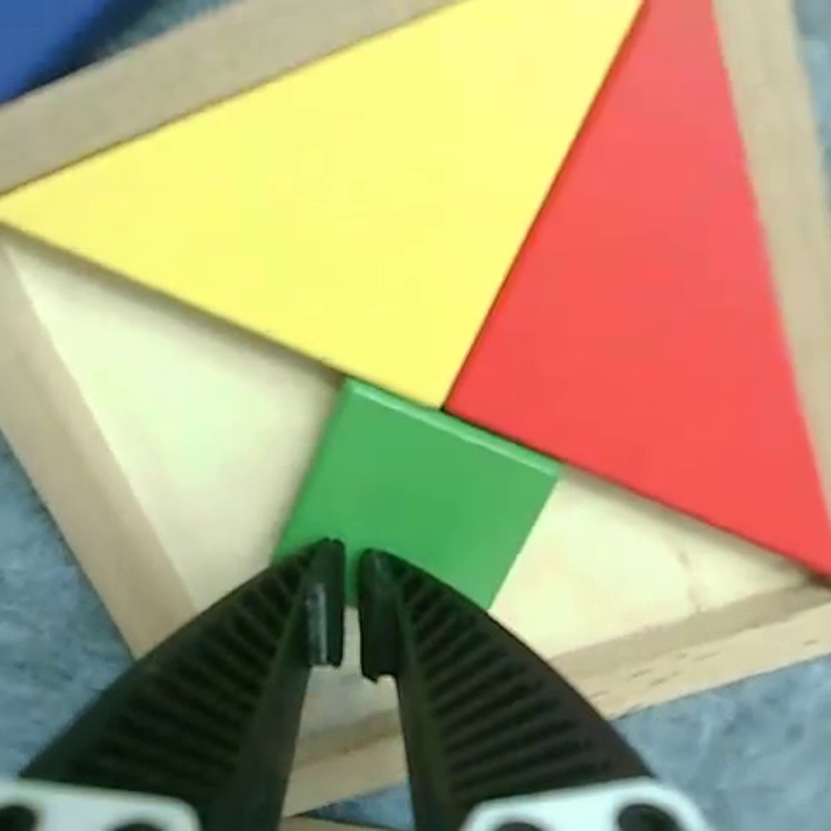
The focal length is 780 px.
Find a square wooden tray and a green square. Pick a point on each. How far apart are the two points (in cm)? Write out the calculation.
Square wooden tray: at (19, 386), depth ≈ 11.3 cm
Green square: at (421, 494), depth ≈ 11.8 cm
Difference in the image plane ≈ 6.0 cm
Depth difference = 11.8 − 11.3 = 0.5 cm
Straight-line distance = √(difference in the image plane² + depth difference²) = √(6.0² + 0.5²) = 6.0 cm
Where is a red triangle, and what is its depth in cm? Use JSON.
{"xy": [655, 331], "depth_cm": 11.0}
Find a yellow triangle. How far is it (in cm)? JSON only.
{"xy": [345, 193], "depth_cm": 10.4}
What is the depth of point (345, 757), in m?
0.135
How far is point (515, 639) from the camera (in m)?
0.100
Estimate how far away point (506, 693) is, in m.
0.091
